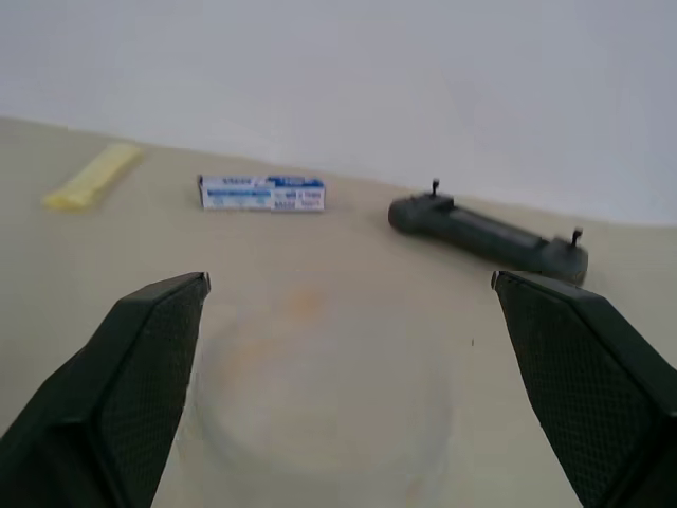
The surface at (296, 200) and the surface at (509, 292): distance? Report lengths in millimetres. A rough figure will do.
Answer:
~450 mm
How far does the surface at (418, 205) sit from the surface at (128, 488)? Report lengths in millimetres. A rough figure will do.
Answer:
~474 mm
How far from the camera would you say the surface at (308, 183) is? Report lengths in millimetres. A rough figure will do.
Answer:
~535 mm
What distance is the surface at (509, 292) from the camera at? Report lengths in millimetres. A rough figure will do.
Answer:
~98 mm
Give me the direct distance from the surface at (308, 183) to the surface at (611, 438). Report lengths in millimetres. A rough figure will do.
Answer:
~493 mm
